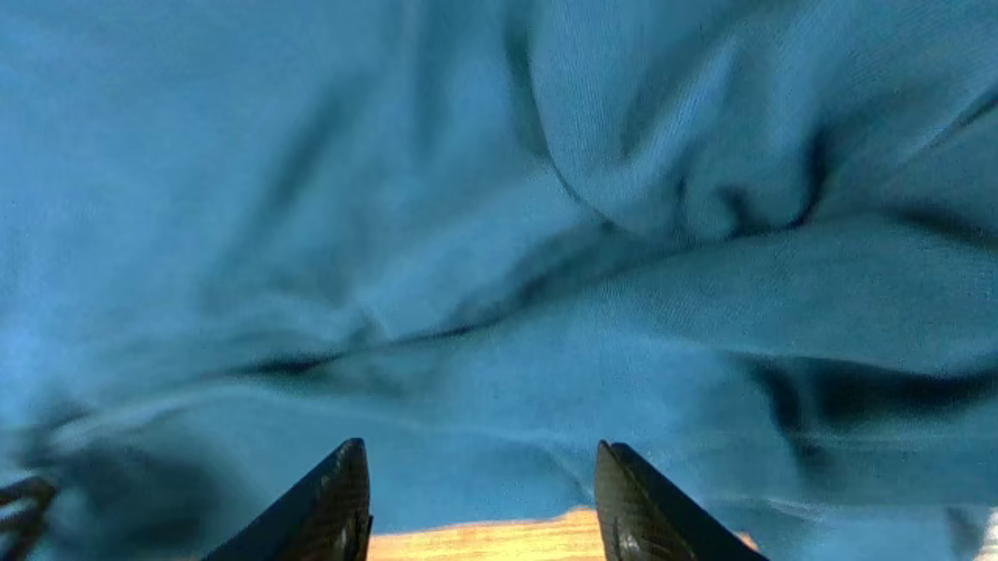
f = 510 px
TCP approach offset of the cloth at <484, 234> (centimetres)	11.6
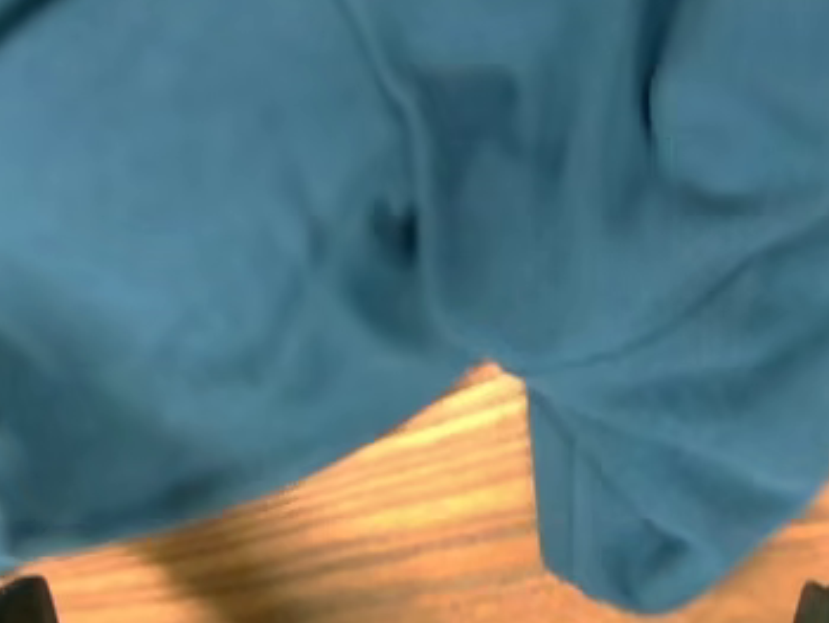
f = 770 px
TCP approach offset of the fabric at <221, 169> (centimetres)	23.4
